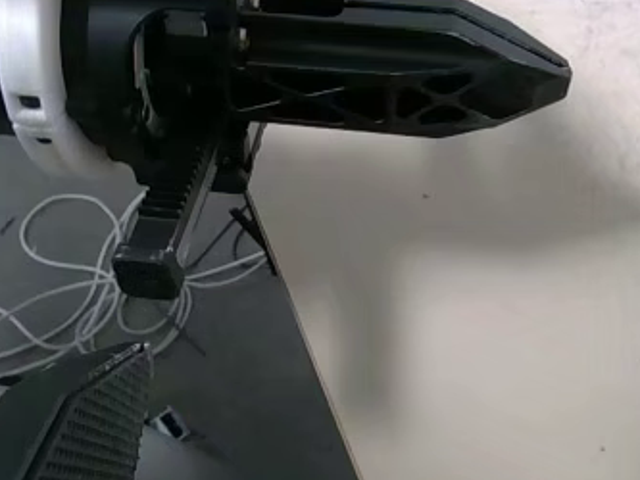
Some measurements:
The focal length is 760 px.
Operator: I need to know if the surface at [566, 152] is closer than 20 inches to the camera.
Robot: Yes.
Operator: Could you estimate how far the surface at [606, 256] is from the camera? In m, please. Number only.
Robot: 0.201
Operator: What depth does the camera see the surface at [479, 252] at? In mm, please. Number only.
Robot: 210
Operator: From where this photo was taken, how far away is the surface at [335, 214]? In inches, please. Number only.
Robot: 9.1
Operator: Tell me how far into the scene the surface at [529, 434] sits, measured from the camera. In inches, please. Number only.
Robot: 6.9
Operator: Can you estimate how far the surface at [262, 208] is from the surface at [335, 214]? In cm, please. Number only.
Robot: 2.4
